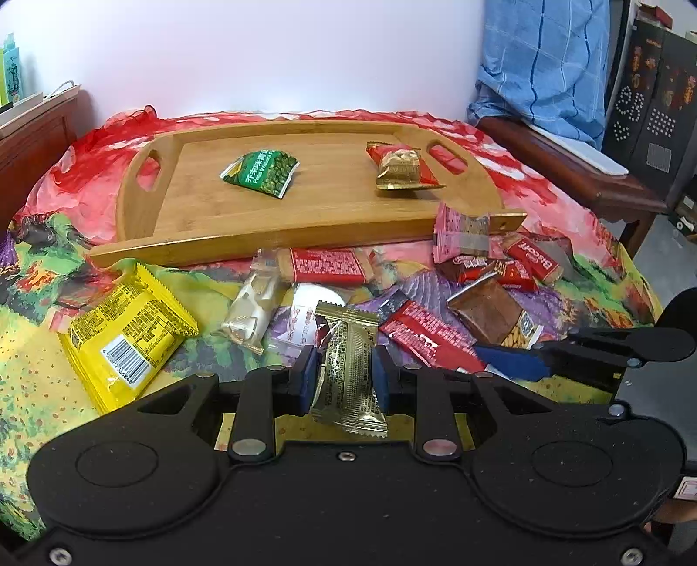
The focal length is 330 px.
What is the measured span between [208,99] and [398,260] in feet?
1.977

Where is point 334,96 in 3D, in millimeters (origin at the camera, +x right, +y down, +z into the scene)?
(-27, -399, 650)

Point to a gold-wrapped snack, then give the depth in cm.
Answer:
[349, 344], 14.3 cm

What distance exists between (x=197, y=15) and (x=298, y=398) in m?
0.722

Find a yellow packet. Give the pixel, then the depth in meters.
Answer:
[122, 340], 0.155 meters

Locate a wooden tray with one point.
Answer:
(209,209)

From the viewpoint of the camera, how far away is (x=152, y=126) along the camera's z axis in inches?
19.42

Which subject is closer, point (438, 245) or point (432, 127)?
point (438, 245)

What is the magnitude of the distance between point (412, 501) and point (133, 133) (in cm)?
67.4

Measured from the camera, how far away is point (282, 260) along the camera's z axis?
8.34 inches

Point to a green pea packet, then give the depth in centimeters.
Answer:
[260, 173], 27.6 centimeters

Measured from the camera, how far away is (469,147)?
1.691 ft

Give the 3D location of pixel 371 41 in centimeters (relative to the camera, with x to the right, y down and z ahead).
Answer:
(5.4, -51.0, 57.6)

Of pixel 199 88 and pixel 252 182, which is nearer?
pixel 252 182

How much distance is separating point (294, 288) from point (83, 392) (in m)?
0.153

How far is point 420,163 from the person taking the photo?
29.2 cm

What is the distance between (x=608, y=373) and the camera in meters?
0.122

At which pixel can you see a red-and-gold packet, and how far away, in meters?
(399, 168), 0.283 meters

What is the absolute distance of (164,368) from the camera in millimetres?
163

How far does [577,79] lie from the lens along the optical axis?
1.983 feet

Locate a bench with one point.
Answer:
[566,174]

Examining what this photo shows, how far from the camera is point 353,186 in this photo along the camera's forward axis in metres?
0.305

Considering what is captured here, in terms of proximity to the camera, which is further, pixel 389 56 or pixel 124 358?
pixel 389 56
